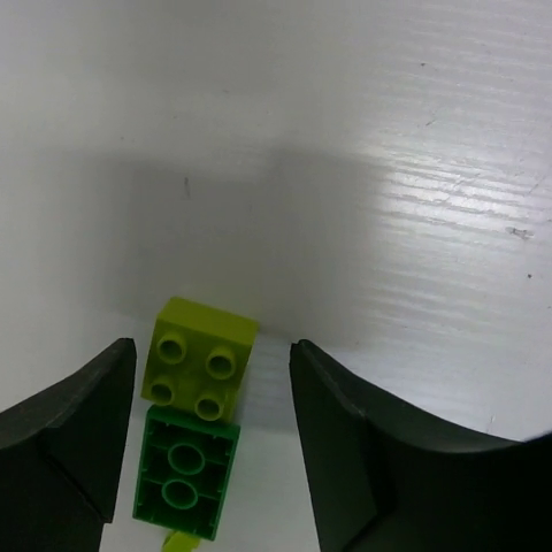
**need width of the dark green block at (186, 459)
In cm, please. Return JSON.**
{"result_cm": 3.1}

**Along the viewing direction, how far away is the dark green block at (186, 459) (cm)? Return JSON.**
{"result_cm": 15.6}

